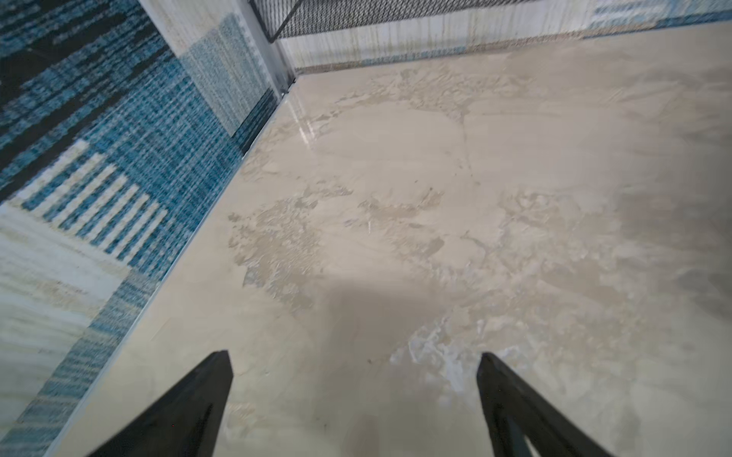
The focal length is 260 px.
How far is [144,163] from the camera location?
286mm

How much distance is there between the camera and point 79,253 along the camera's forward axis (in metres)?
0.24

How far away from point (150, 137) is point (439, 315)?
342 mm

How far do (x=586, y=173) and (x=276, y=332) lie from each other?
10.34 inches

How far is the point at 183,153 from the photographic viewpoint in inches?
12.85

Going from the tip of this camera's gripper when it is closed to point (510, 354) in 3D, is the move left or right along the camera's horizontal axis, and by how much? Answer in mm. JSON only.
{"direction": "right", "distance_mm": 92}

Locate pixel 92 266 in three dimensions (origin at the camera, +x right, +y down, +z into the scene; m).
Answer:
(-0.253, 0.043, 0.250)

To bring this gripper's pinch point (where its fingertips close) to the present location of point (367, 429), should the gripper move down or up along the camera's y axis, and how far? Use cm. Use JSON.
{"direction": "down", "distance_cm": 5.9}

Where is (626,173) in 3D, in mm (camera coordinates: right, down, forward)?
(204, -33, 190)

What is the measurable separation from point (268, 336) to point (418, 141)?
218 millimetres

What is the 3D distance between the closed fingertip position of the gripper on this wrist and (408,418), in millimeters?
78

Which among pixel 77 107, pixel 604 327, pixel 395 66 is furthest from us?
pixel 395 66

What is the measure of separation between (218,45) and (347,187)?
29.0 centimetres

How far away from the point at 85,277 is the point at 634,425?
0.41m

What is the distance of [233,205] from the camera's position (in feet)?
0.92

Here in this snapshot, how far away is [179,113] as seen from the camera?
31.7 centimetres

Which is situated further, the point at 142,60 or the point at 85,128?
the point at 142,60

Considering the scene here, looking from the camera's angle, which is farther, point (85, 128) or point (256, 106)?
point (256, 106)

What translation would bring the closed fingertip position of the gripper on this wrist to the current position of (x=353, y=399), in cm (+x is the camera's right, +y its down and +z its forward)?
(0.2, 5.0, 6.0)

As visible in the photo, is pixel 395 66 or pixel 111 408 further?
pixel 395 66

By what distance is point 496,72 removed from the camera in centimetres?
29.7

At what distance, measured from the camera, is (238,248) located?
0.24 meters

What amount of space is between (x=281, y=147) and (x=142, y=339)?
0.23m

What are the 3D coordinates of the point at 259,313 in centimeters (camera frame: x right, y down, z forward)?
(-7.2, 6.8, 20.1)

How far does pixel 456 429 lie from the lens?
0.14 metres

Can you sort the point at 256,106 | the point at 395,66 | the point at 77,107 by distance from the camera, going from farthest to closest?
the point at 256,106, the point at 395,66, the point at 77,107

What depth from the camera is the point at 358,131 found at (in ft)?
0.98
